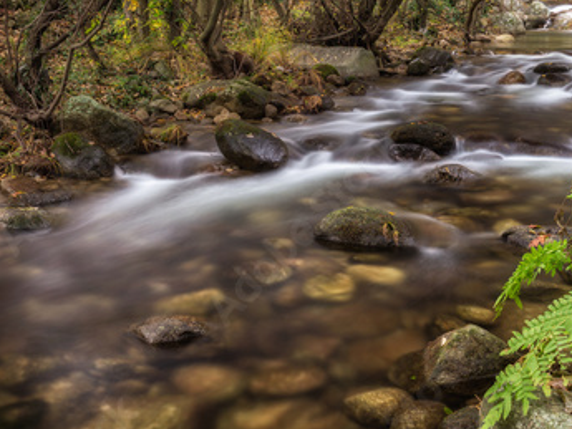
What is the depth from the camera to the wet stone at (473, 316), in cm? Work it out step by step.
Edges: (455, 309), (496, 319)
Physical size parallel to the image plane: about 33.8 cm
Apparent size = sqrt((496 - 455)^2 + (319 - 309)^2) = 42 px
Focal length: about 560 px
Depth = focal length * physical size / apparent size = 560 * 33.8 / 42 = 450.7 cm
